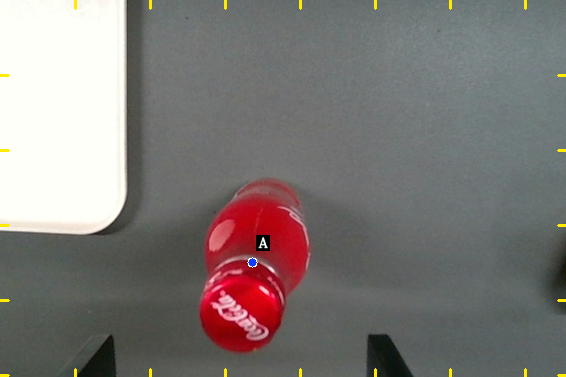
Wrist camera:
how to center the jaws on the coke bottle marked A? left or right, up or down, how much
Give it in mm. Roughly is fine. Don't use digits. Six millimetres to the right; thirty-one millimetres up
